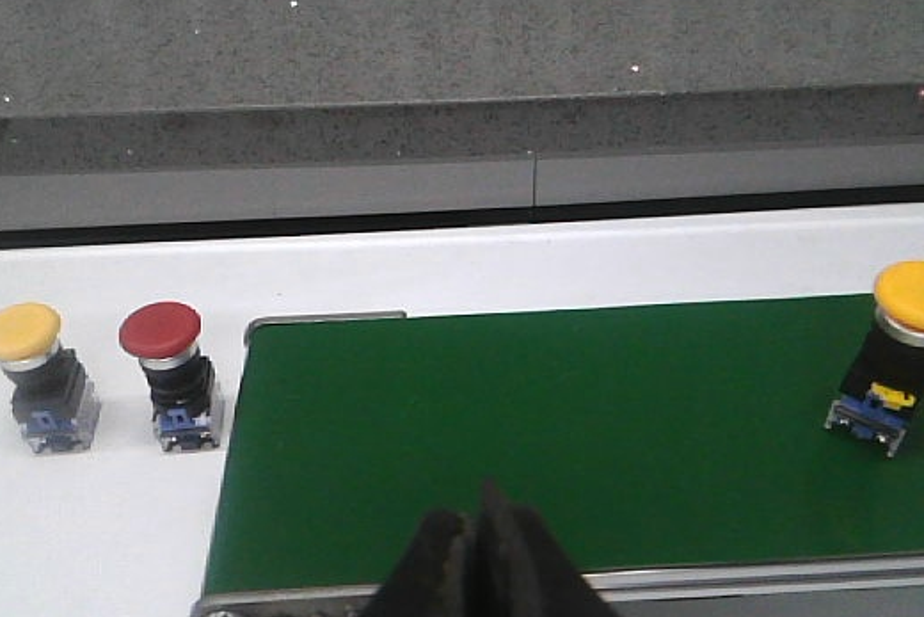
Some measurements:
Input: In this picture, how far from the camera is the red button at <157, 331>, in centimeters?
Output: The depth is 42.1 cm.
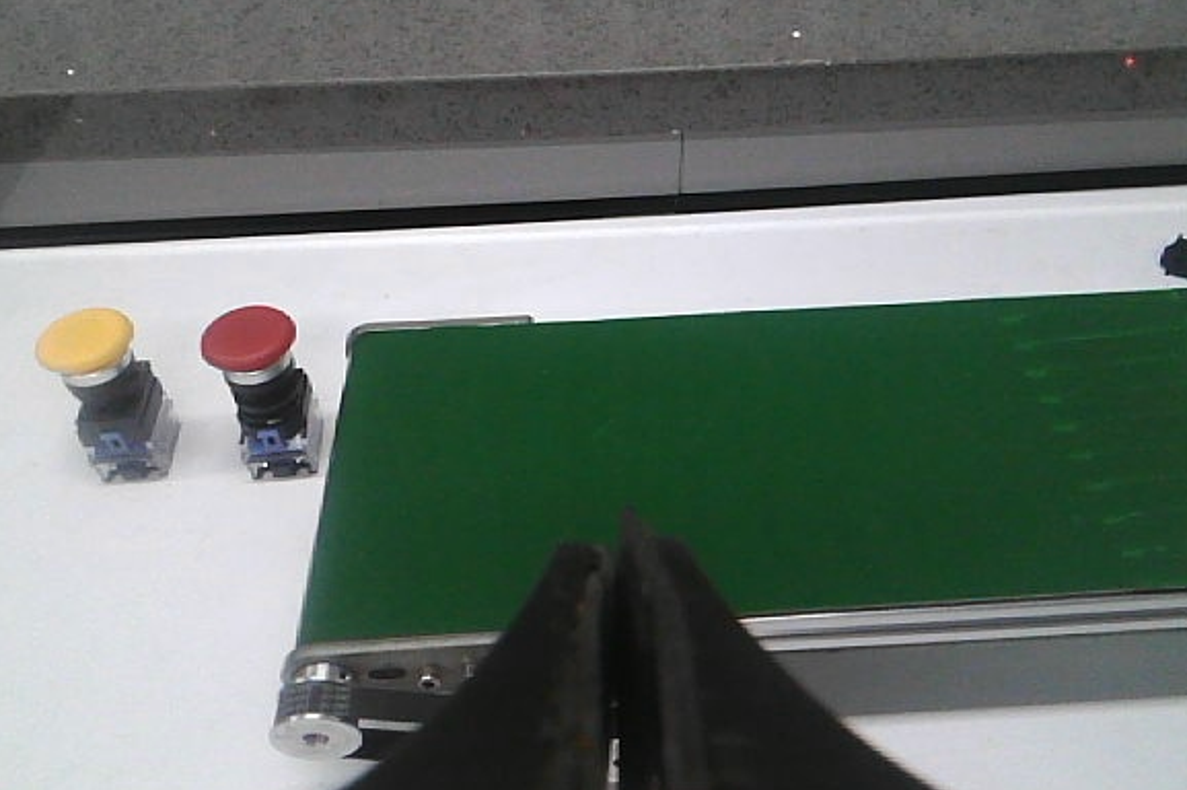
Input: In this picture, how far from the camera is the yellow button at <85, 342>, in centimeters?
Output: The depth is 42.2 cm.
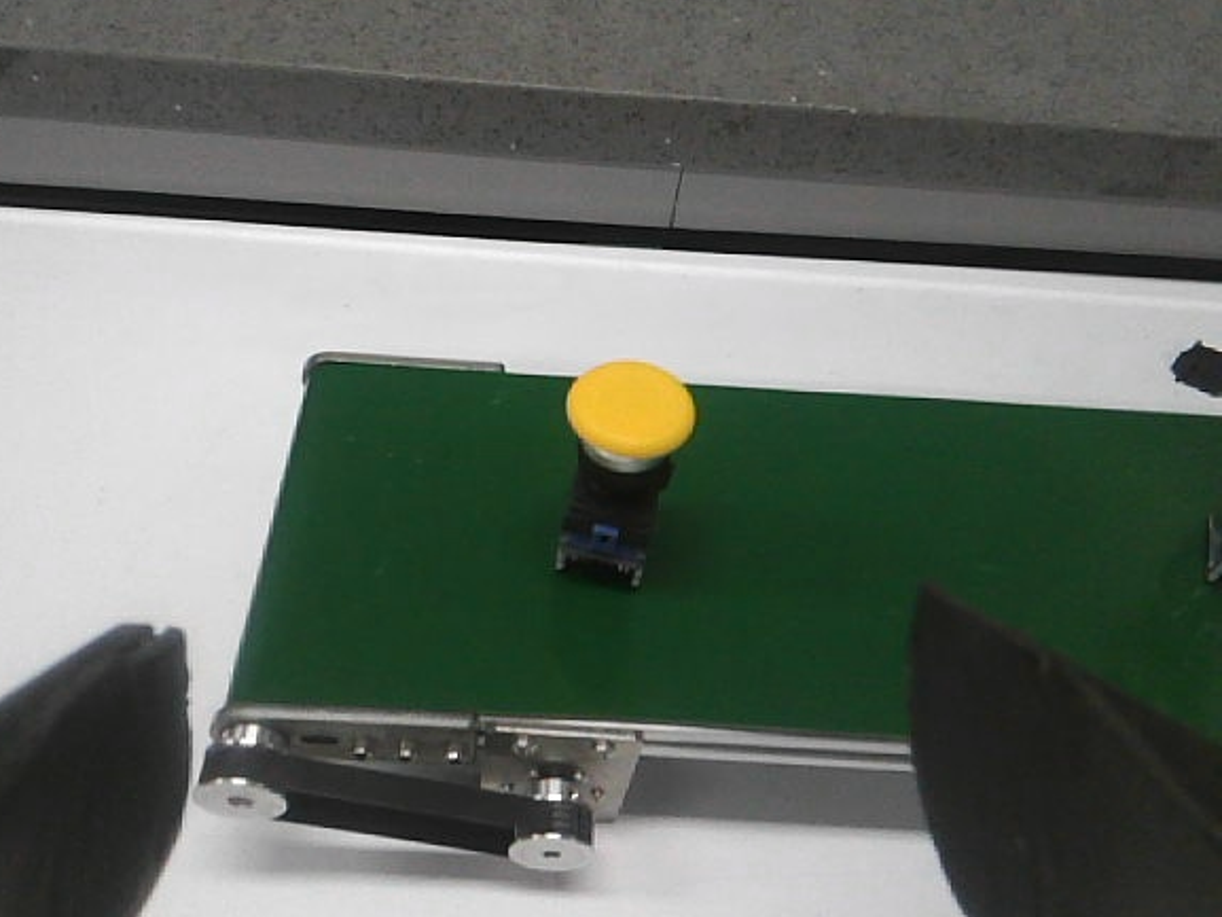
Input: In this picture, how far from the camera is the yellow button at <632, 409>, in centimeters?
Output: The depth is 30.7 cm.
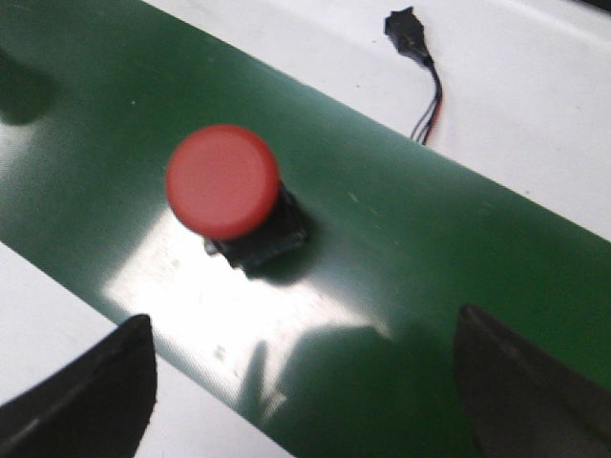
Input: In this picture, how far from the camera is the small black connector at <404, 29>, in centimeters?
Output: The depth is 31.4 cm.
